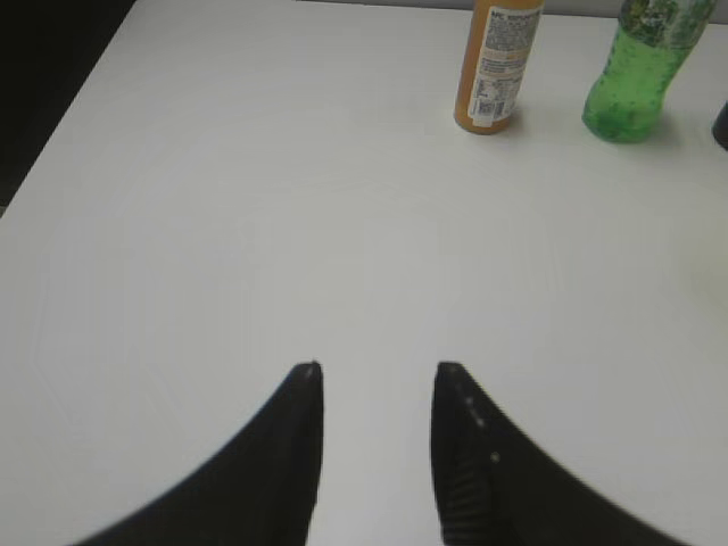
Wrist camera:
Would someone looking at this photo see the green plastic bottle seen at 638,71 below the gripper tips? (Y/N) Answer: N.
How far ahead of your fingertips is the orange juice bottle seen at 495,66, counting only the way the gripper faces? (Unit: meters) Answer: About 0.366 meters.
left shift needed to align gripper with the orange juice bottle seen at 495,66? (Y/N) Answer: N.
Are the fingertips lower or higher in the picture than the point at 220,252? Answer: Lower.
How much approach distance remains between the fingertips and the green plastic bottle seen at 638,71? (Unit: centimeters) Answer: About 36.3 centimeters.
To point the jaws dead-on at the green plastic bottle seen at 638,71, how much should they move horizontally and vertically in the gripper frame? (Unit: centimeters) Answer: Right by 20.8 centimeters, up by 5.4 centimeters.
